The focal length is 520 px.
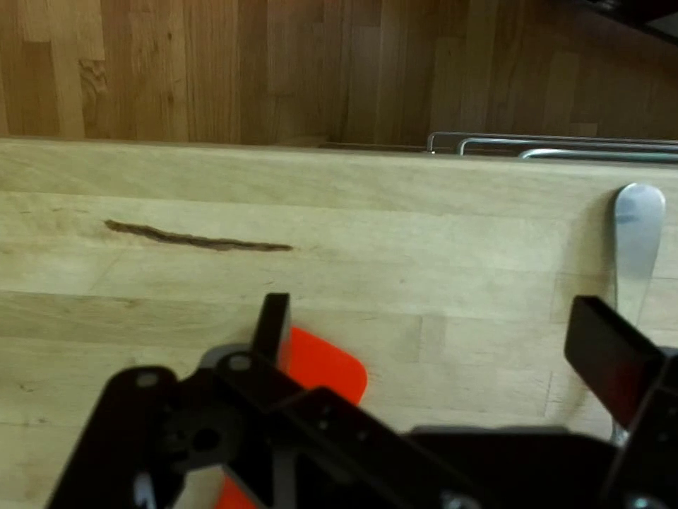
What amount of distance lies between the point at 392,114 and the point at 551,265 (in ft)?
2.98

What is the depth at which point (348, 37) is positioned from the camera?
1049mm

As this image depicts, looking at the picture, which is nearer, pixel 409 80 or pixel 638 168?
pixel 638 168

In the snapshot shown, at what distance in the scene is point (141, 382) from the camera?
0.10m

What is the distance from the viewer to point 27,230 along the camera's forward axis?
8.98 inches

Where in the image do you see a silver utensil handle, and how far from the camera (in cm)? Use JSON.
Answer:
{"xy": [638, 219], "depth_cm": 21.2}

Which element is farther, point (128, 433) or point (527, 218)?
point (527, 218)

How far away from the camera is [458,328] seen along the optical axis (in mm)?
232

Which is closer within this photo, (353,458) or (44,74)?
(353,458)

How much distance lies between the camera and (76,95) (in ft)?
3.61

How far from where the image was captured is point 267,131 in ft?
3.62

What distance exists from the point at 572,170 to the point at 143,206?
0.592 feet

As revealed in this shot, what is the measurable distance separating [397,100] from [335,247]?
91.6 centimetres

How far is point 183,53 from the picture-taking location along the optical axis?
42.16 inches

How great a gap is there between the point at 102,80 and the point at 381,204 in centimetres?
107.2

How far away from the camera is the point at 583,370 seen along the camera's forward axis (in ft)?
0.49

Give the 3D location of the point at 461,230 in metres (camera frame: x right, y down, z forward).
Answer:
(0.052, -0.010, 0.221)

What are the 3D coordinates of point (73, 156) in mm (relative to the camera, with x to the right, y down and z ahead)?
(-113, -42, 219)
